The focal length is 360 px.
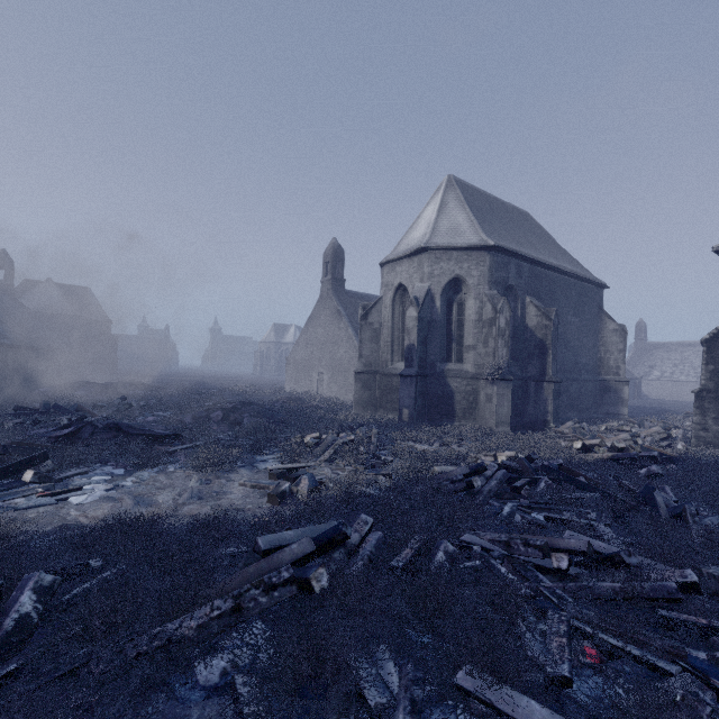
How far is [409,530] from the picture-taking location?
15.3 feet

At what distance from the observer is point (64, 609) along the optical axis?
10.6ft

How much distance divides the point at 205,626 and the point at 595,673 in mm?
3191

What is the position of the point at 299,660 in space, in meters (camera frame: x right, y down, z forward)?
(-0.44, 2.18, 2.61)

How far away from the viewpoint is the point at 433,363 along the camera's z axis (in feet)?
48.9

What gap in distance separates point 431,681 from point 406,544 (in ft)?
6.16

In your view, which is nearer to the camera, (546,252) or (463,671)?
(463,671)

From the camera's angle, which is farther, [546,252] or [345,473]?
[546,252]

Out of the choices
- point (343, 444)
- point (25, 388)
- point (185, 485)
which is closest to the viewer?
point (185, 485)

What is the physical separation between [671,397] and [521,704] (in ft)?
220

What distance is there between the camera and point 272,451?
9984mm

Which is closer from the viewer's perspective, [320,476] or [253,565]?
[253,565]

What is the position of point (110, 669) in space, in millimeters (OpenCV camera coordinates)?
(-1849, 2300, 2672)

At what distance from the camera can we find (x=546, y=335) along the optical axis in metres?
15.3

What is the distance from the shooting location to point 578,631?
124 inches

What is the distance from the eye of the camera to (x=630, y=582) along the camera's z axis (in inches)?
140

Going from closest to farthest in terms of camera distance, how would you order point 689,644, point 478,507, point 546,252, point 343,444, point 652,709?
point 652,709 → point 689,644 → point 478,507 → point 343,444 → point 546,252

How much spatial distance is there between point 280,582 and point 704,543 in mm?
5727

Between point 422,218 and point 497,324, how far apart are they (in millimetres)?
6723

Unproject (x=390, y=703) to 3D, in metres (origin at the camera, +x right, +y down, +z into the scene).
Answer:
(0.21, 2.37, 2.48)

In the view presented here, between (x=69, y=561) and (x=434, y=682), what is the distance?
366cm

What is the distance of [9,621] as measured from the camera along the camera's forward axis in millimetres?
2902

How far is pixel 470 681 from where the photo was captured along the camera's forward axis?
262cm
